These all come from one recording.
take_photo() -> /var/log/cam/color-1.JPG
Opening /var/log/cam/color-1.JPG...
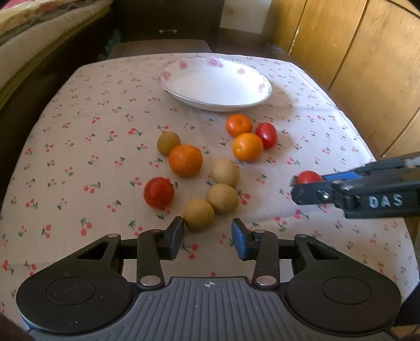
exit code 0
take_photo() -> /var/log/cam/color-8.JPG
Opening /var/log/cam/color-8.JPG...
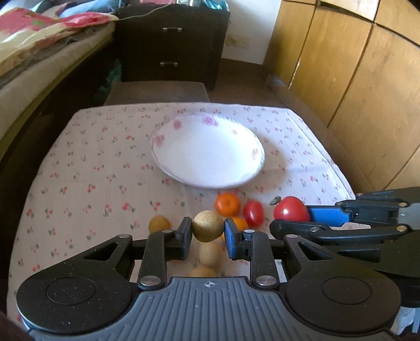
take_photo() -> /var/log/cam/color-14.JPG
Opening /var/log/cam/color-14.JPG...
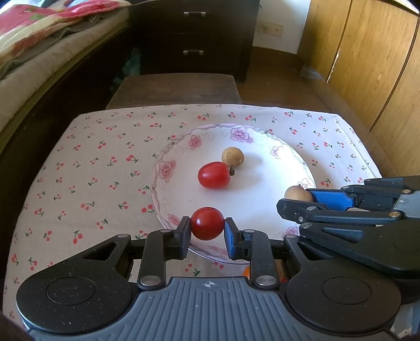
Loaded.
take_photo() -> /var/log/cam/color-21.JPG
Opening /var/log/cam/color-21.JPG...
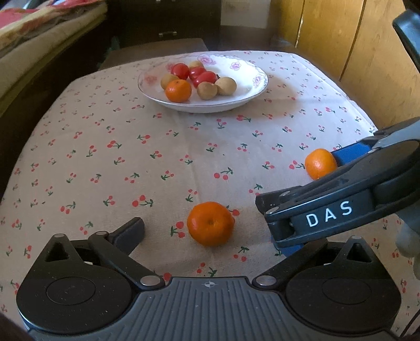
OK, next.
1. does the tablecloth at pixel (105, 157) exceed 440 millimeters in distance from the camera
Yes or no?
no
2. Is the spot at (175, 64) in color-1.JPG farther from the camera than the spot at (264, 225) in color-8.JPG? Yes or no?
yes
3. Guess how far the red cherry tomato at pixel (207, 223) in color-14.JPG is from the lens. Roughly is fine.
approx. 141 millimeters
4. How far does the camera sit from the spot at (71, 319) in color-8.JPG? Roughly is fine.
approx. 35 millimeters
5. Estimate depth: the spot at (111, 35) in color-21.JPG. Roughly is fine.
approx. 664 millimeters
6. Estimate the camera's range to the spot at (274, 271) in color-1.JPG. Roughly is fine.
approx. 63 millimeters
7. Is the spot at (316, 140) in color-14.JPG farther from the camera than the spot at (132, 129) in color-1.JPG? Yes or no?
yes
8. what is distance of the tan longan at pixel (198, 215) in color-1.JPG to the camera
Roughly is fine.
approx. 162 millimeters
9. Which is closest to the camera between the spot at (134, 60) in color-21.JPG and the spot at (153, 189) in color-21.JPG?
the spot at (153, 189) in color-21.JPG
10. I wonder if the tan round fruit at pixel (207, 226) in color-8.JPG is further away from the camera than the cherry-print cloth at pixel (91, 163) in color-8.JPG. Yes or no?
no
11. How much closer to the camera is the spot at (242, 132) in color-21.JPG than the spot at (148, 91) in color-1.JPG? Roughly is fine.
65 millimeters
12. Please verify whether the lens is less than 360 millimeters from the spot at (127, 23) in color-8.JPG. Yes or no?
no
